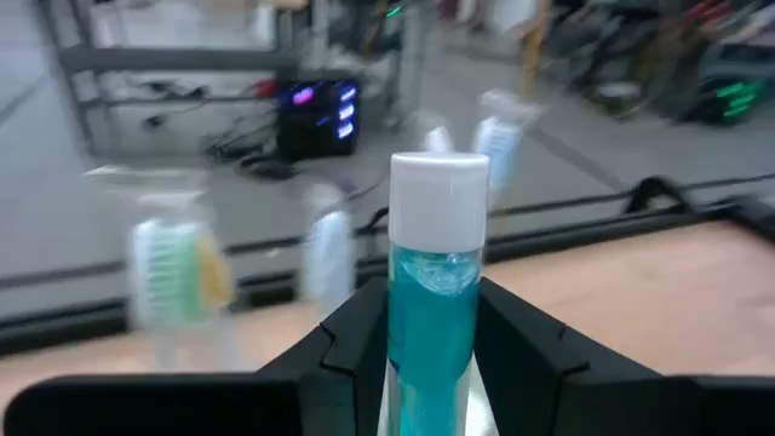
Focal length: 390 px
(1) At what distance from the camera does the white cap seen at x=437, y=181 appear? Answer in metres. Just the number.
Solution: 0.080
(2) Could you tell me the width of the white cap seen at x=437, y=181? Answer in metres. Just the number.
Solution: 0.021
